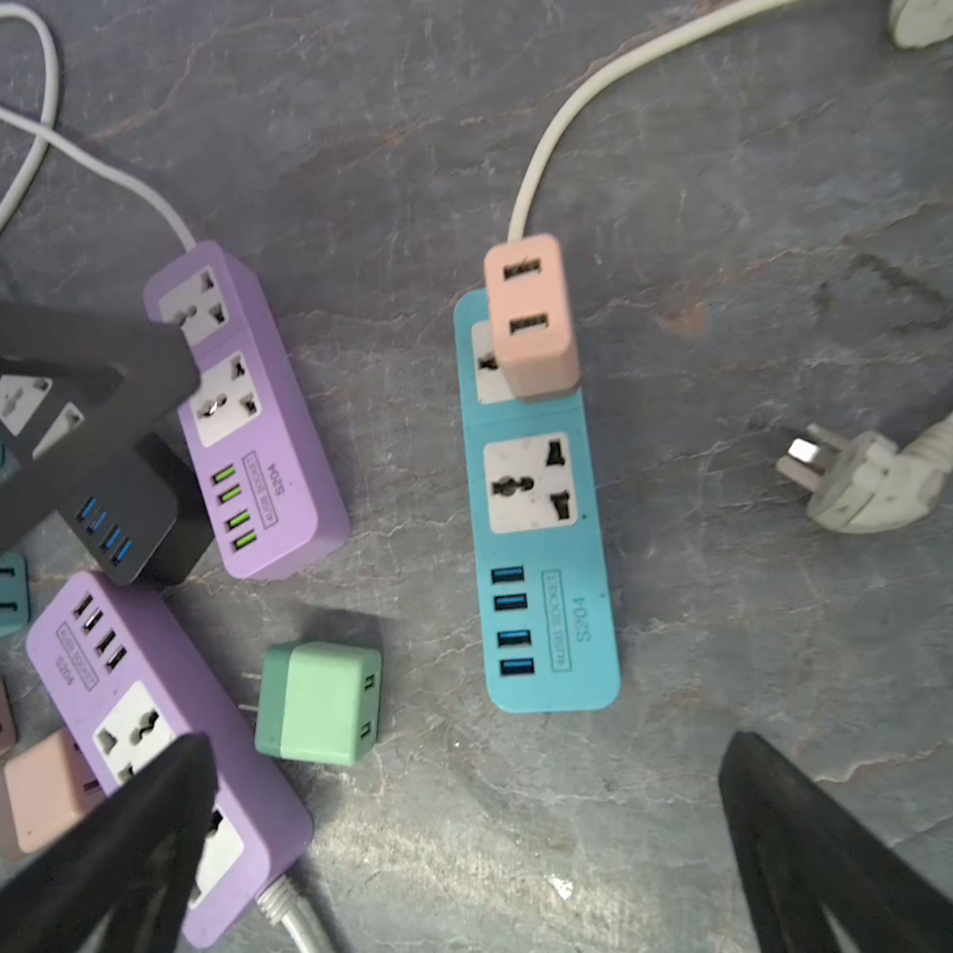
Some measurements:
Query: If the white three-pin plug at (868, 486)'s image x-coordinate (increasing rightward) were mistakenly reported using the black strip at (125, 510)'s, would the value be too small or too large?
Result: too small
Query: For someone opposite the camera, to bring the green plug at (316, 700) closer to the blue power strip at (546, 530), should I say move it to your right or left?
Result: left
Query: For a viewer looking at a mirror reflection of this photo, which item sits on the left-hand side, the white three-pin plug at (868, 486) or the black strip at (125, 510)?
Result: the white three-pin plug
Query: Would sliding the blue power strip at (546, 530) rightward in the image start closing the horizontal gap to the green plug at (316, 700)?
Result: no
